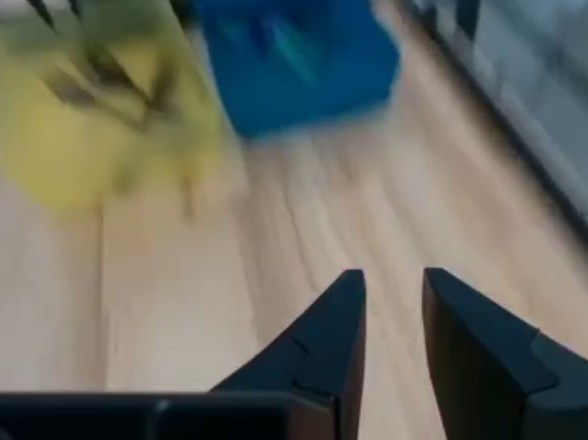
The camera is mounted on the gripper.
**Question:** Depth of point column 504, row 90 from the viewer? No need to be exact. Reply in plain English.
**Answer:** The distance between the lens and point column 504, row 90 is 0.50 m.

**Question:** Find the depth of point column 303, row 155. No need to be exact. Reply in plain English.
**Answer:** Point column 303, row 155 is at a depth of 0.49 m.

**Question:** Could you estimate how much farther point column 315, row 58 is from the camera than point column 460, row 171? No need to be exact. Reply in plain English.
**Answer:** The depth of point column 315, row 58 exceeds that of point column 460, row 171 by 0.11 m.

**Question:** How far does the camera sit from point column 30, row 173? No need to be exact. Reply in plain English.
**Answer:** The camera's distance to point column 30, row 173 comes out to 0.44 m.

